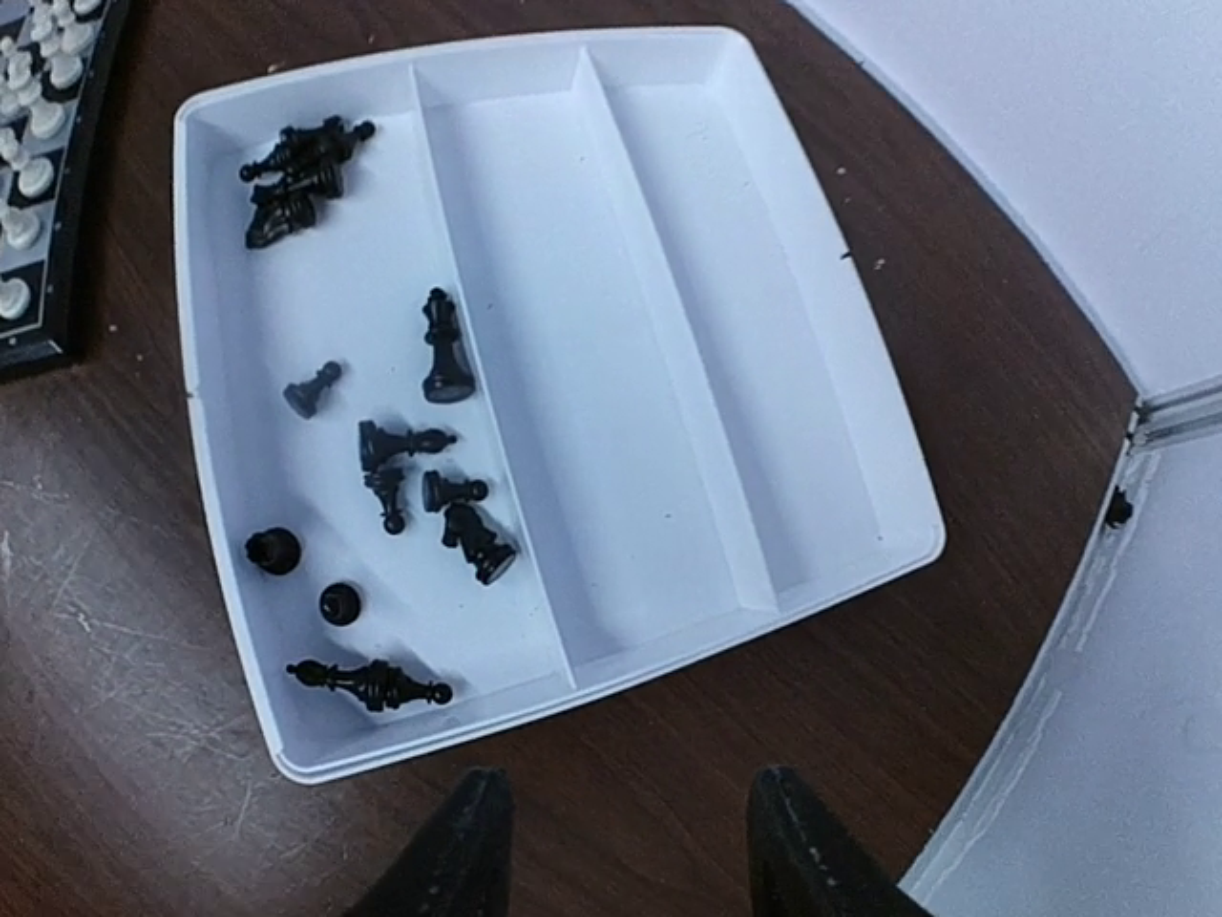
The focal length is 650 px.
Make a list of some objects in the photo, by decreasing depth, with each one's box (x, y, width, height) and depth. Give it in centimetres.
white plastic tray: [176, 29, 769, 754], 27.8 cm
black chess piece: [422, 288, 53, 117], 24.2 cm
black chess piece: [250, 160, 94, 46], 24.0 cm
black chess piece: [244, 195, 73, 53], 23.5 cm
black chess piece: [422, 470, 67, 44], 23.4 cm
black chess piece: [441, 502, 75, 84], 23.3 cm
black chess piece: [359, 420, 99, 52], 23.2 cm
black chess piece: [365, 466, 42, 69], 23.1 cm
black chess piece: [283, 361, 59, 57], 22.9 cm
black chess piece: [319, 583, 44, 44], 21.9 cm
black chess piece: [244, 527, 58, 48], 21.1 cm
black chess piece: [286, 659, 167, 54], 21.0 cm

